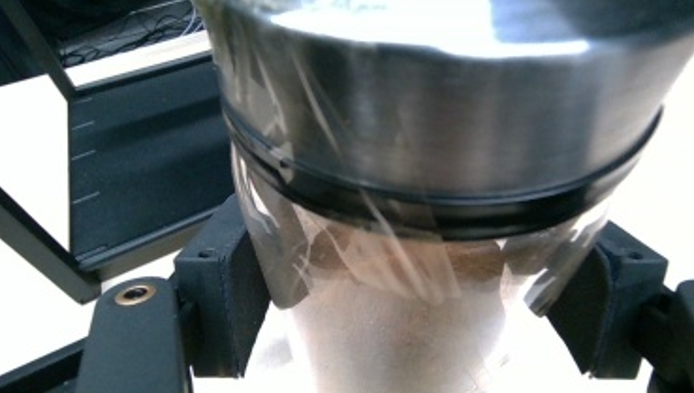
Of the two, the surface at (38, 333) and the surface at (457, 296), the farther is the surface at (38, 333).
From the lens, the jar at (418, 251) is about fifty-five millimetres away.
The range from the camera to the surface at (220, 271) is seventy-three millimetres.
The surface at (140, 10) is more remote from the camera than the surface at (132, 303) by two thousand one hundred ninety-three millimetres.
The direct distance between the jar at (418, 251) and the surface at (132, 303) works out to forty-seven millimetres.
The depth of the surface at (209, 179) is two hundred forty-four millimetres.
